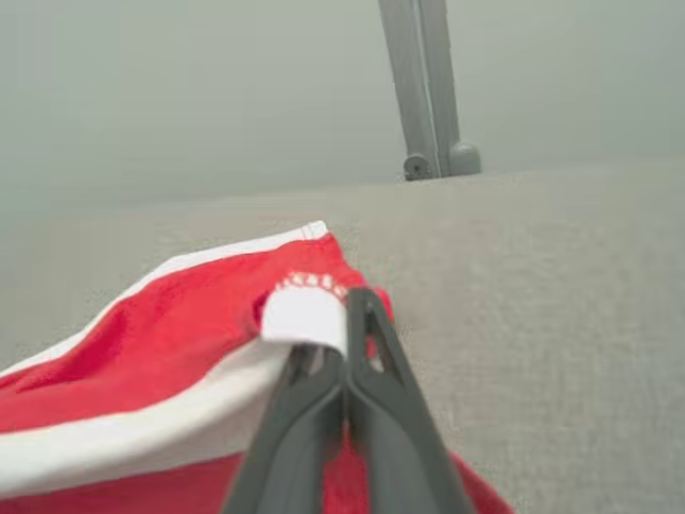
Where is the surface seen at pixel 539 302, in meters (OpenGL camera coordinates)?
(0.102, -0.024, -0.278)

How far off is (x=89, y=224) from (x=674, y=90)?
0.66 metres

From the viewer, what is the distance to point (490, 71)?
2.148 feet

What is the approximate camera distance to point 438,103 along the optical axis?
69.4cm

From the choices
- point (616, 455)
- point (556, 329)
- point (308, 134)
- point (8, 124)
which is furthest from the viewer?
point (8, 124)

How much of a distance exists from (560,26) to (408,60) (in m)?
0.18

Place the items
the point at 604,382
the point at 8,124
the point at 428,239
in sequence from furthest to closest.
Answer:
1. the point at 8,124
2. the point at 428,239
3. the point at 604,382

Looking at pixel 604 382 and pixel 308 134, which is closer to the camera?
pixel 604 382

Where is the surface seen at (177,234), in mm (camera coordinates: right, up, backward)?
(-134, 18, -425)

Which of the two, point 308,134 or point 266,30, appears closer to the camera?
point 266,30

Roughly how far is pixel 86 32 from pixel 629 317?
75.8 centimetres

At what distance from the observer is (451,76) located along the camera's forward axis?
2.193 ft

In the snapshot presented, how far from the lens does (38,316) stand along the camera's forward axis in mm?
374

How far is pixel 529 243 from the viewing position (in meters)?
0.32

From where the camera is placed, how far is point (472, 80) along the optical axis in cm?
66.7

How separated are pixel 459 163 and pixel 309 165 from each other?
0.708 ft

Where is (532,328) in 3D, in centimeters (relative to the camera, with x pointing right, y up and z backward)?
(9.4, -3.5, -26.4)

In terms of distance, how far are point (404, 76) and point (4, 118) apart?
2.174 feet

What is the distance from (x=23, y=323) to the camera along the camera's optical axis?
0.37 metres

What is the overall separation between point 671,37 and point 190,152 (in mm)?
642

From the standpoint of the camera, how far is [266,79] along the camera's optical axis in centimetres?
71.0

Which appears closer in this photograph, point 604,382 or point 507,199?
point 604,382

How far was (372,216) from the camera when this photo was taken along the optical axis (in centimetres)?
38.3
